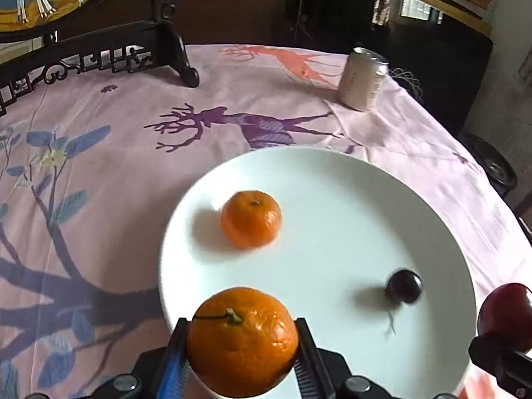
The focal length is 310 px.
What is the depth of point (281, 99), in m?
0.40
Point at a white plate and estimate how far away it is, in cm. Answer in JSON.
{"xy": [416, 209], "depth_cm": 26.1}
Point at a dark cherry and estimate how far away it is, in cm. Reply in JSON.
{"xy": [404, 286], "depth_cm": 21.1}
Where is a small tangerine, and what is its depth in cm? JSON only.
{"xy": [251, 219], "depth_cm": 21.7}
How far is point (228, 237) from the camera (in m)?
0.23
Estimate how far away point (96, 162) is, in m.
0.28
